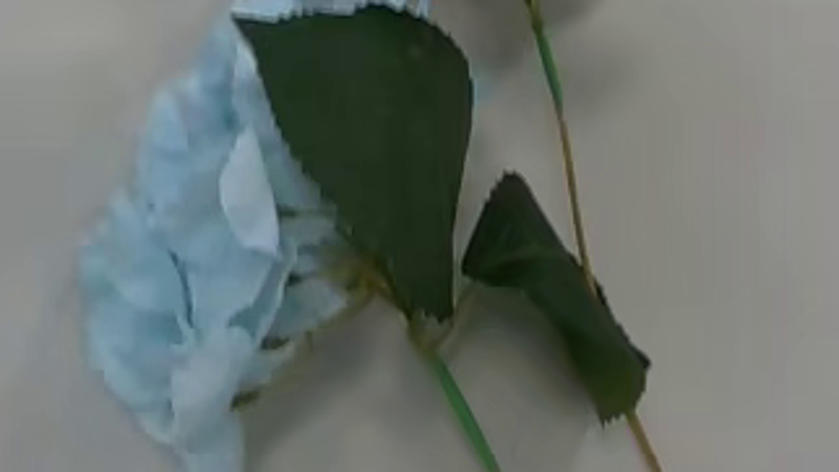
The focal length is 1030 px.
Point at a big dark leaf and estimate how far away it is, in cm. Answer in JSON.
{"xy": [381, 116], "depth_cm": 27.2}
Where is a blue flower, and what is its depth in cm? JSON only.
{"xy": [214, 256], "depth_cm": 26.1}
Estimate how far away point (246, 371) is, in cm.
26.3
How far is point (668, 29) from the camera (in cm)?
46.7
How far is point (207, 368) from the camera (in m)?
0.245
